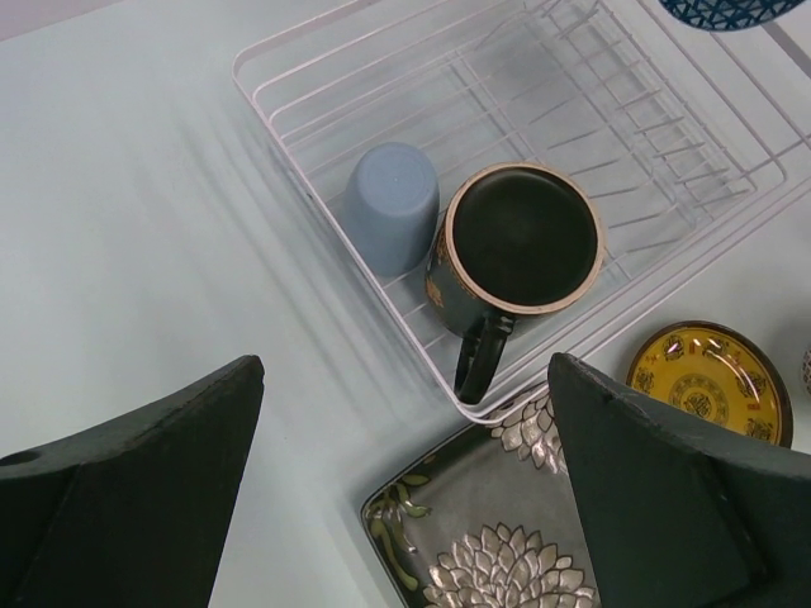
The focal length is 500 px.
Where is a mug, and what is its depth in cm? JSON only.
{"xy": [516, 253], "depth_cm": 31.1}
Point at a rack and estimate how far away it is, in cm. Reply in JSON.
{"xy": [679, 126], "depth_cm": 50.2}
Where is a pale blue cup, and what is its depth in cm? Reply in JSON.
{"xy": [389, 215], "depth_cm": 31.2}
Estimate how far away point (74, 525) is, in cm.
6.8
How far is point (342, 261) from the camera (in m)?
0.425
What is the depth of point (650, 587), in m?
0.088
